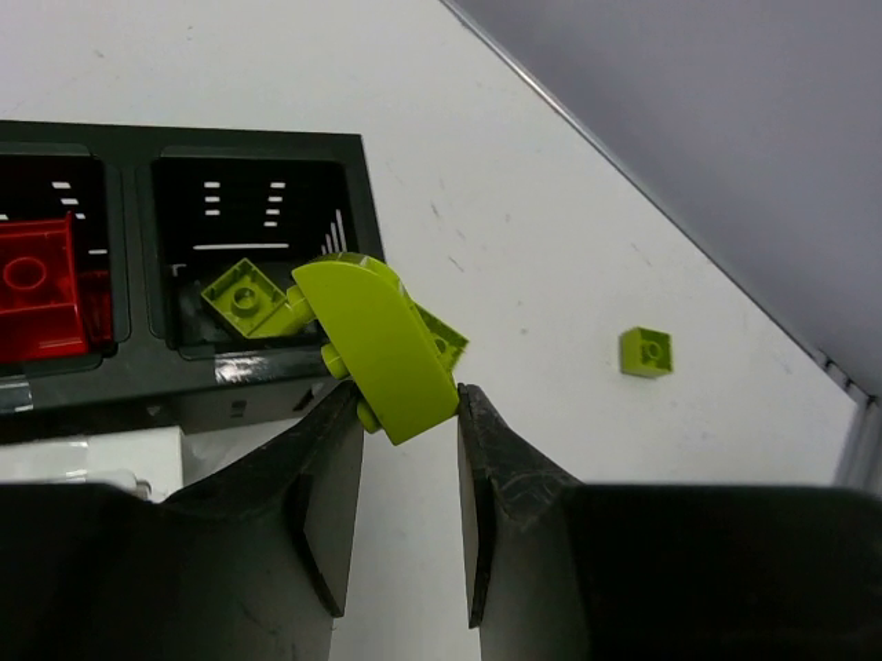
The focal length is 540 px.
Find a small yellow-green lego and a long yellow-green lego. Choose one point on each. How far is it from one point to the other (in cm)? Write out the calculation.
Small yellow-green lego: at (644, 350), depth ≈ 40.5 cm
Long yellow-green lego: at (396, 350), depth ≈ 12.3 cm
Offset in the image plane ≈ 16.8 cm
Depth offset = 40.5 − 12.3 = 28.2 cm
Straight-line distance = √(offset in the image plane² + depth offset²) = √(16.8² + 28.2²) = 32.8 cm
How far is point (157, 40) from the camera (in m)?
0.361
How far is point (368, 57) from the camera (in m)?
0.419
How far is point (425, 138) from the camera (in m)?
0.416
